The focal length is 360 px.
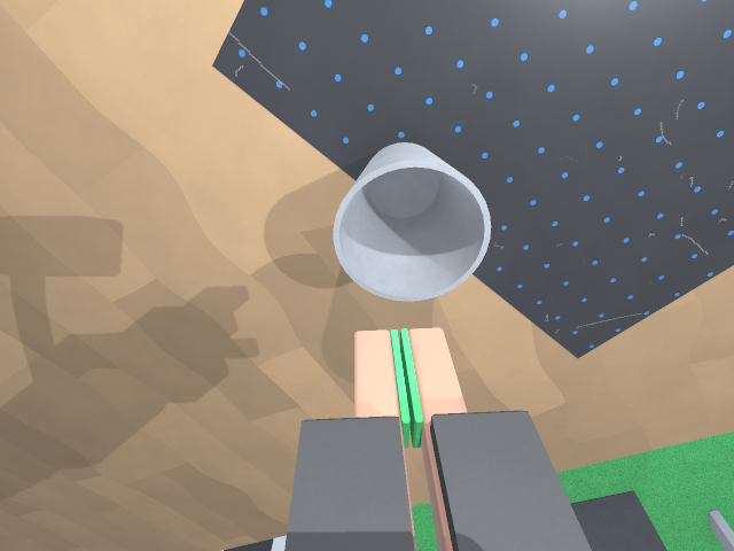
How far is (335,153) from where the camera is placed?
23.3 centimetres

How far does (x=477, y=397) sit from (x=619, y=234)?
19.5cm

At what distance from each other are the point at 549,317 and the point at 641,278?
0.232ft

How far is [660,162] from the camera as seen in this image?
22.9 cm

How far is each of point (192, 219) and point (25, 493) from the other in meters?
0.542

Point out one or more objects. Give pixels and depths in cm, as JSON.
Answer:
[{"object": "cup", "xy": [411, 225], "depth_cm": 24.3}]

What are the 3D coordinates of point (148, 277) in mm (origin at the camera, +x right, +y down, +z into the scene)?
(-177, 1, 292)

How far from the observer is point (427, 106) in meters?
0.216

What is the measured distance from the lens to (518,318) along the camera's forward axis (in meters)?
0.302

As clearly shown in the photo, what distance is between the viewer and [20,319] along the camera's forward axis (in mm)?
322

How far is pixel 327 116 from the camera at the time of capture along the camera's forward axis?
22.1 cm

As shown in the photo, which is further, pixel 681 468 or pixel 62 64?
pixel 681 468

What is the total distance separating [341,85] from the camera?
0.211 metres

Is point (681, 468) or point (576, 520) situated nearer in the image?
point (576, 520)

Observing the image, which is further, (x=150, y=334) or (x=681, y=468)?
(x=681, y=468)

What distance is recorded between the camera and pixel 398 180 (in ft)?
0.778

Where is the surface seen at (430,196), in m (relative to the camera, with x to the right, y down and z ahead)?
(0.043, -0.053, 0.242)

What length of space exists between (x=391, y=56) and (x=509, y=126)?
82 millimetres
